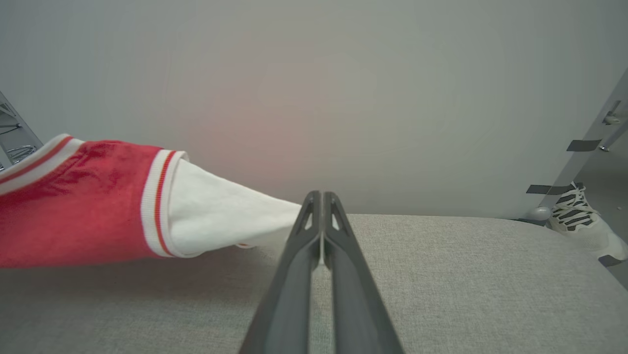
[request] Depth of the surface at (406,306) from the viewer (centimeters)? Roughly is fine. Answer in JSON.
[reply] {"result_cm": 21}
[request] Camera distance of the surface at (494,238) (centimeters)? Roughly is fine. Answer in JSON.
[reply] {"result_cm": 27}
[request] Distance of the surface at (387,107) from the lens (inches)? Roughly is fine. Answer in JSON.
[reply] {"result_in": 14}
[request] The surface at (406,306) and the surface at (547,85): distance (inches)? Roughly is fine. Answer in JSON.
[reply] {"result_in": 14}
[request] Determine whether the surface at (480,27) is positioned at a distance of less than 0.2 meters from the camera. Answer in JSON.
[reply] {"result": false}
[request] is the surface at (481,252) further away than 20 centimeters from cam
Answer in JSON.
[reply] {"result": true}
